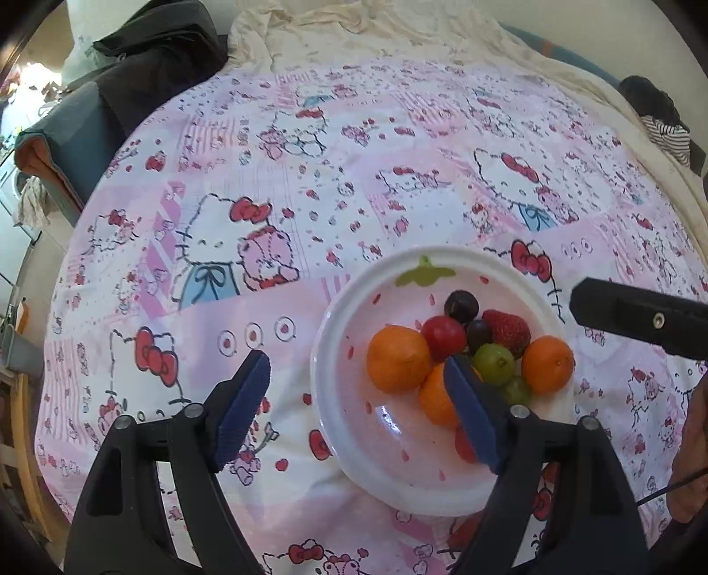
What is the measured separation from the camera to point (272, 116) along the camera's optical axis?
0.34m

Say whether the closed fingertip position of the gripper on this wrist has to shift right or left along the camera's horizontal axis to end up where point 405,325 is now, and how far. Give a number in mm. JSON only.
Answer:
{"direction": "right", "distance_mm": 38}

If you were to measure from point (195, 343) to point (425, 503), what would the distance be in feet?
0.61

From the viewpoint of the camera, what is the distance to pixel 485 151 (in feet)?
0.98

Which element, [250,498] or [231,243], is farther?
[231,243]

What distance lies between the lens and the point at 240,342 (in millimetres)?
178

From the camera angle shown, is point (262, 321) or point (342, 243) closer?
point (262, 321)

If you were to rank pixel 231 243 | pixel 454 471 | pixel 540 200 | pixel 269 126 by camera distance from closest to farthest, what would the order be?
pixel 454 471, pixel 231 243, pixel 540 200, pixel 269 126

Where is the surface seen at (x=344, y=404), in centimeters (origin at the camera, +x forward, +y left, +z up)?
(16.3, 0.7, -7.7)

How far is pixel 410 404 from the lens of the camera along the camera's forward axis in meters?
0.17

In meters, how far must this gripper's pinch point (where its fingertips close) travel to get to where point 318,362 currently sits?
0.04

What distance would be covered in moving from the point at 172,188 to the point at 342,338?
9.64 inches

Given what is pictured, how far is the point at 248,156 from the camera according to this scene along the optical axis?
0.924 feet

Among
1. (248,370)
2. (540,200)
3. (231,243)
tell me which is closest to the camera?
(248,370)

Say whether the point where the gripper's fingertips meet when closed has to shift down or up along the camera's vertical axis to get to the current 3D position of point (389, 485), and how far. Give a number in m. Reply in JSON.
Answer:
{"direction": "down", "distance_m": 0.085}

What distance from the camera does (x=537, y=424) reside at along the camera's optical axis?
2.37 inches

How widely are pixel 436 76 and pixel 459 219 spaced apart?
1.588 ft

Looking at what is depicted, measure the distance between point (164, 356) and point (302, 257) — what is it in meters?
0.13

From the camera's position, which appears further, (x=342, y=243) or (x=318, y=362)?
(x=342, y=243)

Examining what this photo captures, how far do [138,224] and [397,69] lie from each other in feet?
2.04

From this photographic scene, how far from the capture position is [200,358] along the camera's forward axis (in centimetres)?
16.5

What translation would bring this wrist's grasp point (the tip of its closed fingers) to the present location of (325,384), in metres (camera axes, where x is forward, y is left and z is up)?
(0.030, 0.019, -0.027)

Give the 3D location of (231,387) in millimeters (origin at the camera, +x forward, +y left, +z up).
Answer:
(82, 43, -36)

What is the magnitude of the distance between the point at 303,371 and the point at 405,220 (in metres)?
0.15

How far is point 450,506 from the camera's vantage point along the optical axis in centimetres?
11.7

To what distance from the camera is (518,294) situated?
20.2 cm

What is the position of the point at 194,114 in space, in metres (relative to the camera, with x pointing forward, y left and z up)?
(0.302, 0.247, 0.258)
